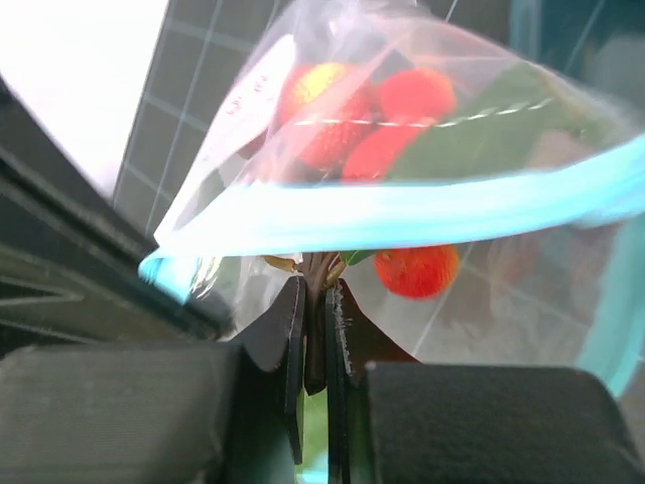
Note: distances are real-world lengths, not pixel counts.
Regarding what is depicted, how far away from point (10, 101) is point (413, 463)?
11.0cm

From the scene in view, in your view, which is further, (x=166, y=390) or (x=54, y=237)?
(x=54, y=237)

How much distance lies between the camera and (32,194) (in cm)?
8.5

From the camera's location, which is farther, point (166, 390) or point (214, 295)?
point (214, 295)

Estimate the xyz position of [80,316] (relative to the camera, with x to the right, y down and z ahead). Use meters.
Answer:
(-0.064, 0.020, 0.102)

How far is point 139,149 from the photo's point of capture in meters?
0.590

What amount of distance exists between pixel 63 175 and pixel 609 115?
1.024 ft

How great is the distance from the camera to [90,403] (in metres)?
0.031

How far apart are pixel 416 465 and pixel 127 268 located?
8.4 cm

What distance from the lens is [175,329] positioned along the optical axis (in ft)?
0.330

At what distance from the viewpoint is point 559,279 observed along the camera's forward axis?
10.85 inches

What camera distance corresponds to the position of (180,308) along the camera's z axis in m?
0.100

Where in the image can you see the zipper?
(403, 207)

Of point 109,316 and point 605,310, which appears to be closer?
point 109,316

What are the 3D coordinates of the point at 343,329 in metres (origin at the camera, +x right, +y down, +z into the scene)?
(0.005, 0.021, 0.095)

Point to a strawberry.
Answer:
(416, 270)

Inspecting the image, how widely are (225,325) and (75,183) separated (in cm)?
5.2

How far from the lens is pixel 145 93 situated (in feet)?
1.924

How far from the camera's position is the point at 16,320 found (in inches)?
4.25
